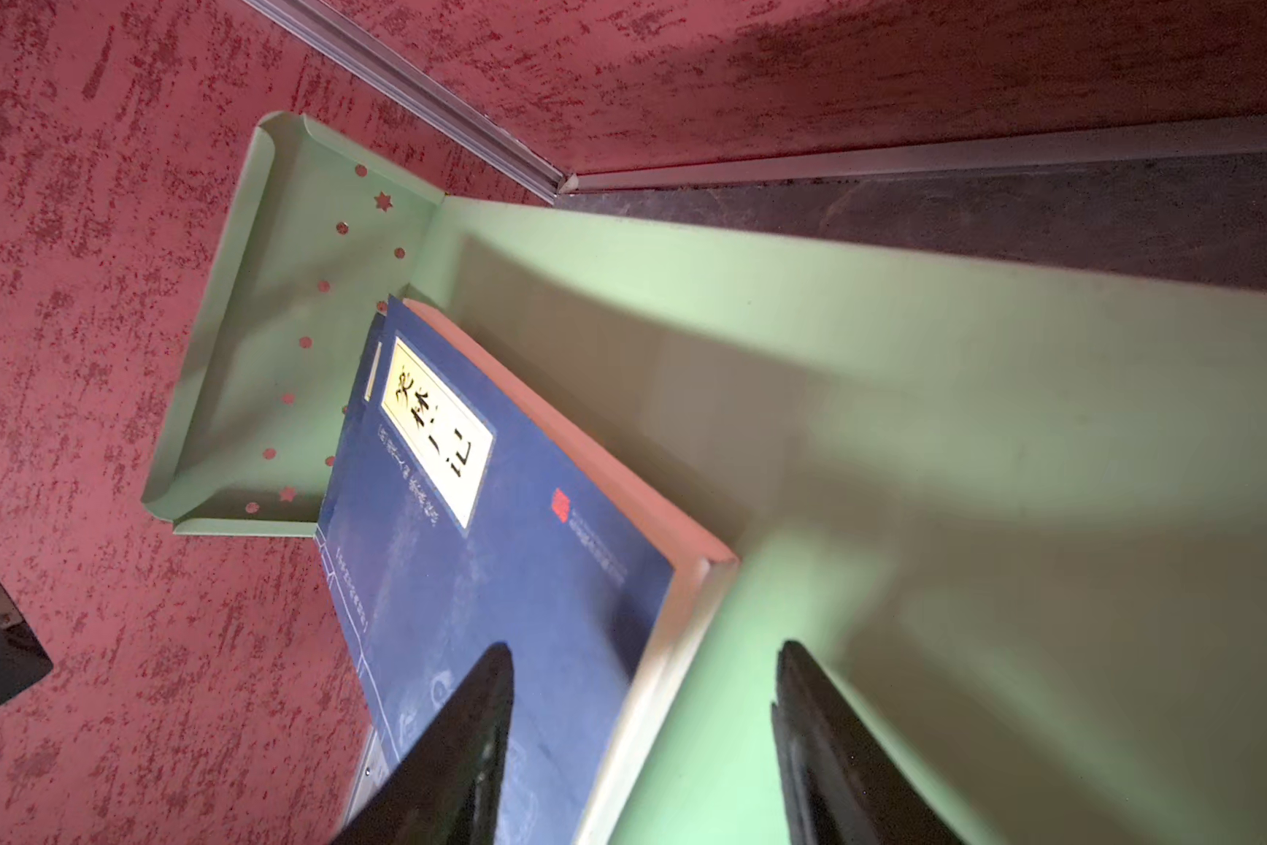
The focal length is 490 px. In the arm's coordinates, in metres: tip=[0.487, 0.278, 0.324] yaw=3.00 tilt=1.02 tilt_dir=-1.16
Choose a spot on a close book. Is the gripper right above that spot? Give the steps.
Close book: pixel (490, 532)
Spot straight below the gripper: (650, 676)
Offset right in the picture ≈ -0.060 m
Offset up in the picture ≈ 0.030 m
Picture right, in the arm's axes = (cos(yaw), sin(yaw)) = (cos(3.00), sin(3.00)) = (-0.990, 0.141)
Picture up, in the arm's axes = (-sin(yaw), cos(yaw)) = (-0.141, -0.990)
Move = offset right × picture right + offset up × picture up = -0.060 × (-0.990, 0.141) + 0.030 × (-0.141, -0.990) = (0.055, -0.038) m
Goal = tip + move = (0.487, 0.278) + (0.055, -0.038) = (0.542, 0.240) m
Distance to move = √(0.055² + (-0.038)²) = 0.067 m
Lined up (within 0.02 m)? 0.067 ≥ 0.02, so no
